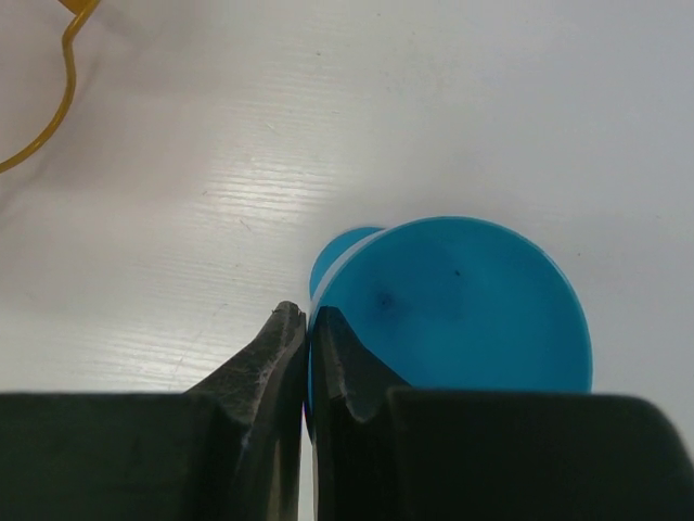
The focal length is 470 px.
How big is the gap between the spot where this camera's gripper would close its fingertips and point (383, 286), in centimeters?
4.3

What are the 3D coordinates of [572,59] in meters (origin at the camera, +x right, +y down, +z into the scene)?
(0.136, -0.122, 0.291)

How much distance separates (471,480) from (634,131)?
0.328 metres

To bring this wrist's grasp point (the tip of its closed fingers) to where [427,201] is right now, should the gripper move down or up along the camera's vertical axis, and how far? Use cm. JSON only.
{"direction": "up", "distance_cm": 5.4}

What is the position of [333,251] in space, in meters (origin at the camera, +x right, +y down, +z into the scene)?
(-0.009, -0.006, 0.293)

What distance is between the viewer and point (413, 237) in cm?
17.6

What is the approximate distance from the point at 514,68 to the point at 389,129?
8.4 cm

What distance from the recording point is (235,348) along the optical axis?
0.299 meters

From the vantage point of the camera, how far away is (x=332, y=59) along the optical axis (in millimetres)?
284

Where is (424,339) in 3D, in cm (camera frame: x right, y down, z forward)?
(3.0, 3.1, 18.7)

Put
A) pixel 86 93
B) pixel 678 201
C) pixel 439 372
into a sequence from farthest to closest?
1. pixel 678 201
2. pixel 86 93
3. pixel 439 372

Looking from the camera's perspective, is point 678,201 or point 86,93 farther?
point 678,201

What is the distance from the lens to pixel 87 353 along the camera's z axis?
0.294 meters

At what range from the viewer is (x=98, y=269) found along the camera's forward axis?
289mm

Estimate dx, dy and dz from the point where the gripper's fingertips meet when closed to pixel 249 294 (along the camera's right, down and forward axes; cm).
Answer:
(-5.0, 0.4, 14.7)

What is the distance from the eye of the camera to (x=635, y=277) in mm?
306

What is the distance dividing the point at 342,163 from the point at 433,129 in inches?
2.35

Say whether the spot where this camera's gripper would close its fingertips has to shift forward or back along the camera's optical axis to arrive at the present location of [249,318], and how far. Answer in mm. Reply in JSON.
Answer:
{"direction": "forward", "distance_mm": 148}

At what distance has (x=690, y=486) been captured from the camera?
0.032 m

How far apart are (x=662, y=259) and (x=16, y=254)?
0.411 m

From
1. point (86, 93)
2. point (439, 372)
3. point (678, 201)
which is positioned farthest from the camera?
point (678, 201)

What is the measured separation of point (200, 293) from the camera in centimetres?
29.4

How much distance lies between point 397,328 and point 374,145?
0.142 meters

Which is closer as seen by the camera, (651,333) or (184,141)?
(184,141)

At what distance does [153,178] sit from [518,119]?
0.229 m

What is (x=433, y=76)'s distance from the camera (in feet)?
0.945

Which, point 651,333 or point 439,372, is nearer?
point 439,372
